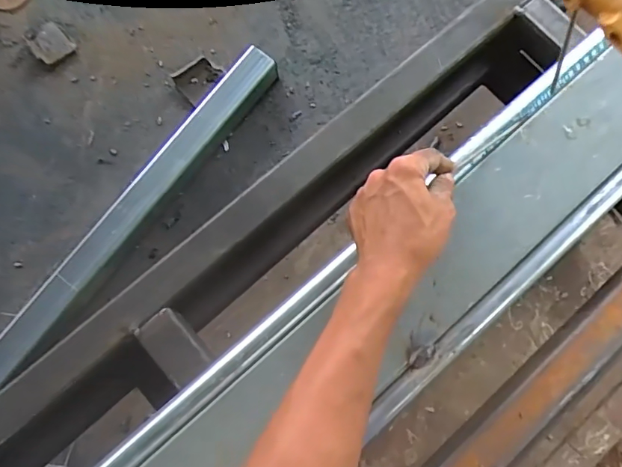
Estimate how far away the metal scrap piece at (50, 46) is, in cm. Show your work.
Edges: (34, 55), (64, 33)
Actual span ≈ 5.3 cm
Span in the image = sqrt((64 - 34)^2 + (55 - 33)^2) = 37 px
Focal length ≈ 480 px
Depth = focal length * actual span / span in the image = 480 * 5.3 / 37 = 68.8 cm
